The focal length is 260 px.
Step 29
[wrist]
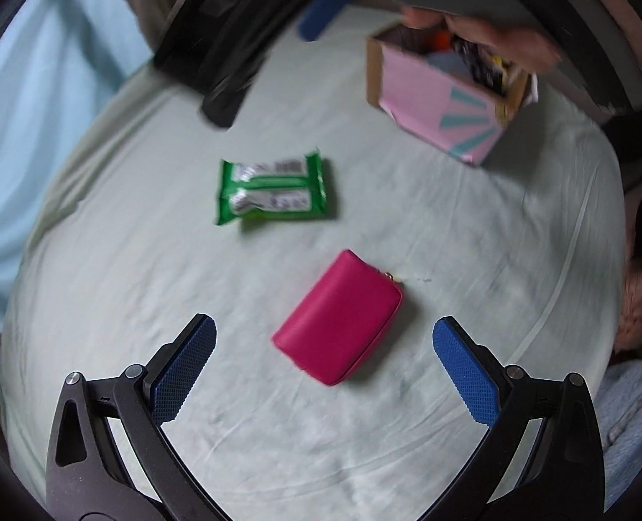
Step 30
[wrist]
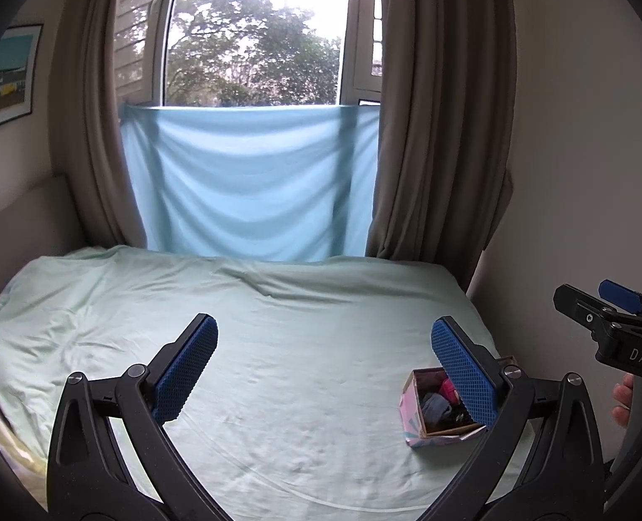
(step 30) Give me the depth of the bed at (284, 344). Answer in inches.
27.1 inches.

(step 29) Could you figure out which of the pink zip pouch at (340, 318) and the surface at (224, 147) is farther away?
The surface at (224, 147).

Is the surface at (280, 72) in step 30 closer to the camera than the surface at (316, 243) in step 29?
No.

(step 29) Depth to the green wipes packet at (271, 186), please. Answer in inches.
9.1 inches.

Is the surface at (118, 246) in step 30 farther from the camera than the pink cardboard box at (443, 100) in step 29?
Yes.

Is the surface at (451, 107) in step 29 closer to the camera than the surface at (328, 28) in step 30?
Yes.

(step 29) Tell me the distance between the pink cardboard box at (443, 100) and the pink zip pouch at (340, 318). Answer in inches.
8.9 inches.

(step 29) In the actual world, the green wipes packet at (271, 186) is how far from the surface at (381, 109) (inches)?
6.9 inches.

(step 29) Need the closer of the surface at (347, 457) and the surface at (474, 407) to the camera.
The surface at (474, 407).

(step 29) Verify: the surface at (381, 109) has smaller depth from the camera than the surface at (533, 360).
No.

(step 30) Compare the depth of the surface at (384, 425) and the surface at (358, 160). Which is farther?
The surface at (358, 160).

